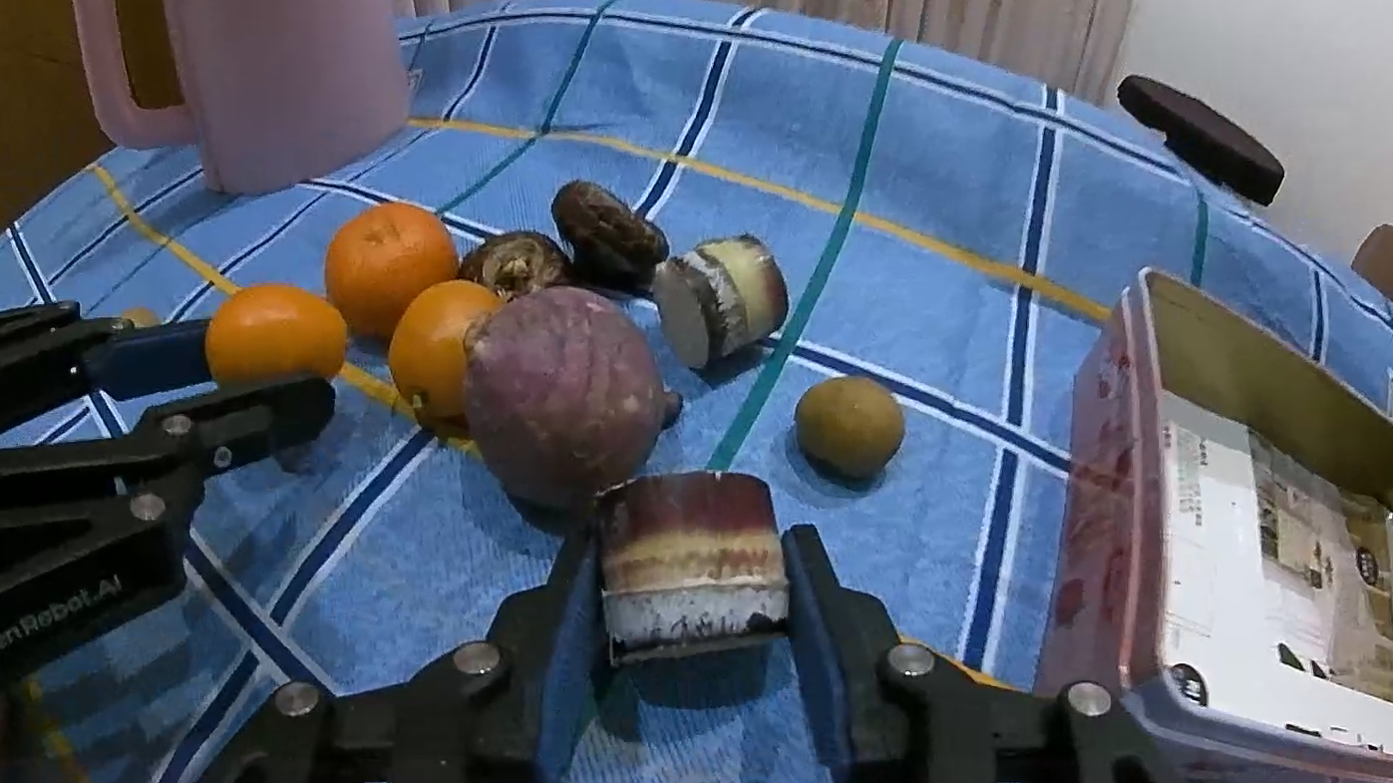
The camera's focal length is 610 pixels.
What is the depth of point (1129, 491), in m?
0.11
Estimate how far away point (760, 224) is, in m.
0.23
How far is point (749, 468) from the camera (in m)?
0.16
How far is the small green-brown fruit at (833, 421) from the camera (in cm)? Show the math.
True size: about 2.9 cm
Edges: (797, 403), (897, 453)
Apparent size = sqrt((897 - 797)^2 + (453 - 403)^2) = 112 px
Distance from the camera = focal length * true size / apparent size = 610 * 2.9 / 112 = 15.8 cm
